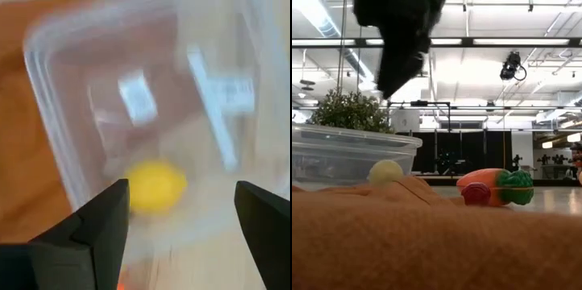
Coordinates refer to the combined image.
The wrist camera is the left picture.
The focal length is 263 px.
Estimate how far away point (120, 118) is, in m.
0.24
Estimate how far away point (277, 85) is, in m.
0.25
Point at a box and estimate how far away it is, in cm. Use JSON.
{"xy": [168, 120], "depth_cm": 24.6}
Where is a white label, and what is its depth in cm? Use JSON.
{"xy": [225, 88], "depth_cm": 25.0}
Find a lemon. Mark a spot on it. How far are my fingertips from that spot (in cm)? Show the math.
Where the fingertips would meet: pixel (179, 192), depth: about 10.9 cm
Lemon: pixel (154, 187), depth: about 20.1 cm
Forward = object depth - fingertip depth = 20.1 - 10.9 = 9.2 cm
Right of the fingertips: about -1.0 cm
Down from the fingertips: about 1.2 cm
Distance = sqrt(forward^2 + right^2 + down^2) = sqrt(9.2^2 + (-1.0)^2 + 1.2^2) = 9.3 cm
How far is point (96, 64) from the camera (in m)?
0.24
